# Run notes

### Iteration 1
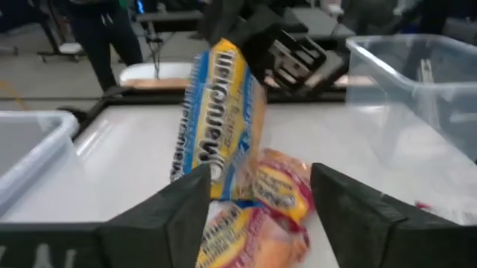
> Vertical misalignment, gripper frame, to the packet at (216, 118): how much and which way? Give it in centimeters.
1.3 centimeters up
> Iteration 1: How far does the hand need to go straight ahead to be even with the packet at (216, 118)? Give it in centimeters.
Roughly 5.3 centimeters

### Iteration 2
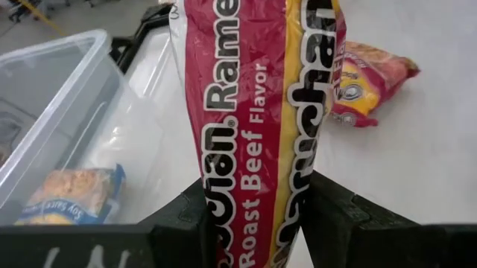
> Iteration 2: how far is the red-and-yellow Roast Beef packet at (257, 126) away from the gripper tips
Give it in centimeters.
Roughly 4.8 centimeters
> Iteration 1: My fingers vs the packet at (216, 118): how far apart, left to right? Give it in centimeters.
2.6 centimeters left
